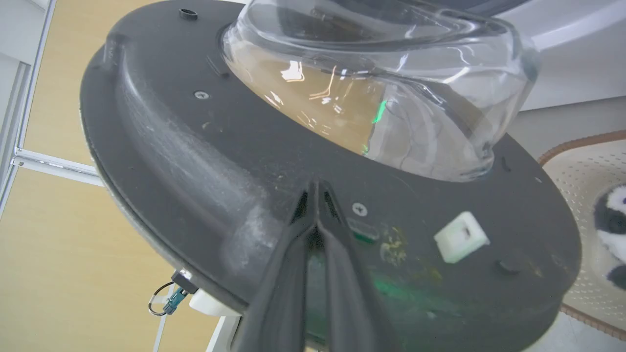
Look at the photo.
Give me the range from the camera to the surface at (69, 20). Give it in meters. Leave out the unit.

0.913

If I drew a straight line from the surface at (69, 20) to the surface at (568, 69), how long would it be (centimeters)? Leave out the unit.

156.6

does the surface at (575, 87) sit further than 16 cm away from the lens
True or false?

True.

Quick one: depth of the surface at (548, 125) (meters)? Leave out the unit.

0.480

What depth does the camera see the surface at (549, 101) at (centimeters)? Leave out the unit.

46.8

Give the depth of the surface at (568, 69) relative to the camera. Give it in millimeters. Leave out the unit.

361

